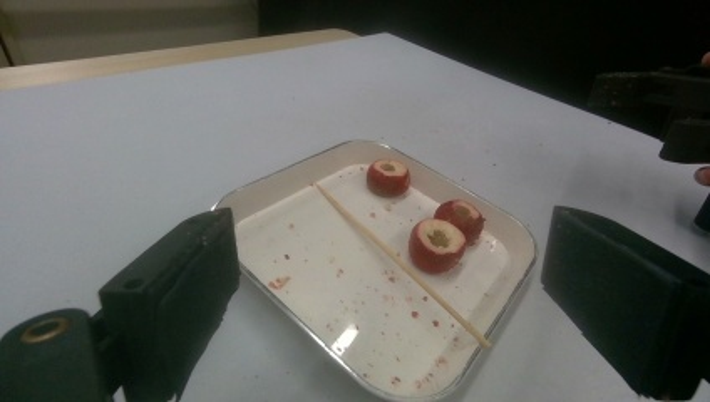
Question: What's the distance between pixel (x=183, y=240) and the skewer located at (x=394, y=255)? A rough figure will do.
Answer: 151 millimeters

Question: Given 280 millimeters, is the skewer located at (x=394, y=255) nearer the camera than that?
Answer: Yes

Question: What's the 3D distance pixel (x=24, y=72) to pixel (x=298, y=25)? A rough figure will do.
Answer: 1087 millimeters

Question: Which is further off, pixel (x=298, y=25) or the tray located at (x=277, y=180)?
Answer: Pixel (x=298, y=25)

